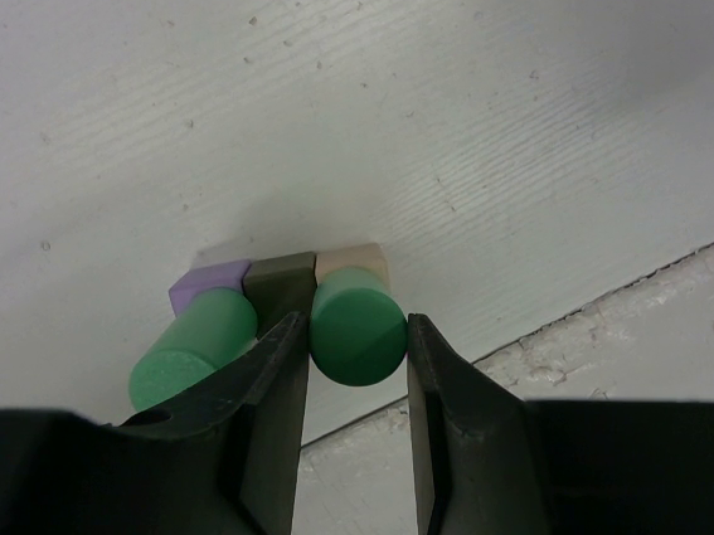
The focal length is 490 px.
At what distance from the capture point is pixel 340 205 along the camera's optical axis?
0.733 ft

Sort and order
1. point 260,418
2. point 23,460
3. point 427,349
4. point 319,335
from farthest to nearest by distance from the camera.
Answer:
point 319,335 → point 427,349 → point 260,418 → point 23,460

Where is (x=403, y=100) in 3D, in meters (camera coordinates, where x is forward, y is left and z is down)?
(0.214, -0.021, -0.073)

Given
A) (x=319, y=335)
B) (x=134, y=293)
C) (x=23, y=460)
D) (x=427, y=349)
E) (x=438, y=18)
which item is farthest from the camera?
(x=134, y=293)

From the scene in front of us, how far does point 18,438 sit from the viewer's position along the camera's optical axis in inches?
1.42

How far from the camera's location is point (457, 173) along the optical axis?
223mm

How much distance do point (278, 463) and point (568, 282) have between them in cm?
18.4

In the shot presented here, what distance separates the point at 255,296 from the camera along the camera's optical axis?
20.0 cm

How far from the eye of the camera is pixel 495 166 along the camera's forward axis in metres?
0.223

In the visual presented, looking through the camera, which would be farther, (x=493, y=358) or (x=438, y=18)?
(x=493, y=358)

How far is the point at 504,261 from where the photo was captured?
0.767ft

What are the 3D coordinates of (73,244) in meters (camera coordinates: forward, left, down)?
(0.222, 0.125, -0.010)

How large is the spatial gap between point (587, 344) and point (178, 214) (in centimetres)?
20.7

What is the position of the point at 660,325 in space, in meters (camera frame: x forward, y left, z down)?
(0.244, -0.157, 0.030)

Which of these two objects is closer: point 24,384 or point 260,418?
point 260,418

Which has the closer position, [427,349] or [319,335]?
[427,349]

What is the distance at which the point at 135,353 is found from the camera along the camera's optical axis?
0.235 metres

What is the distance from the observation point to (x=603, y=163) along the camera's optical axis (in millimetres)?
225

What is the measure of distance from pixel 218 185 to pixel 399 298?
98mm

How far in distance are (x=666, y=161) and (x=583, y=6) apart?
82 millimetres

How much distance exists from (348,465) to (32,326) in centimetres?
16.3

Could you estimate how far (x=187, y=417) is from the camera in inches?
2.89

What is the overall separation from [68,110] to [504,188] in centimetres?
19.1
